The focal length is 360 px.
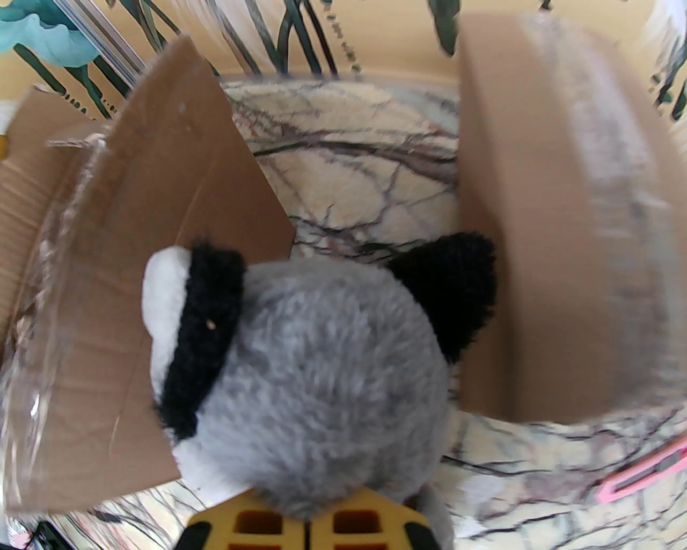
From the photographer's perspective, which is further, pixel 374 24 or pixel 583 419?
pixel 374 24

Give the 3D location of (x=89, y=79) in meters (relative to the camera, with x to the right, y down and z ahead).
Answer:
(-0.376, -0.340, 0.450)

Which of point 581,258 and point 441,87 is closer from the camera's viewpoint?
point 581,258

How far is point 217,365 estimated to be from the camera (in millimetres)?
79

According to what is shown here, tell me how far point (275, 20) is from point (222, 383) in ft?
1.450

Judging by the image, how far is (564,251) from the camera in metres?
0.106

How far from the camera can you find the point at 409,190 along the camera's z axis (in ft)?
1.038

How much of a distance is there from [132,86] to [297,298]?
66.2 centimetres

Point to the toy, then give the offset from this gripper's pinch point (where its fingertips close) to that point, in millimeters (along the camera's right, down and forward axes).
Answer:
(323,386), offset (1, -26, -15)

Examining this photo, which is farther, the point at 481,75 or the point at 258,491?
the point at 481,75

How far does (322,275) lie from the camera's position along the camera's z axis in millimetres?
89

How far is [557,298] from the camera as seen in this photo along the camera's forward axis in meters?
0.103

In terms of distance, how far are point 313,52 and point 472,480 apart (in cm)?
49.4

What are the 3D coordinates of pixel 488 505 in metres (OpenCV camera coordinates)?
(0.141, 0.177, 0.209)

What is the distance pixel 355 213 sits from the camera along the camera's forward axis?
0.325 metres

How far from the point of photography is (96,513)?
11.72 inches

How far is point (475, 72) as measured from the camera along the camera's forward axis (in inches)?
5.78

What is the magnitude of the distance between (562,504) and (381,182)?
340 mm
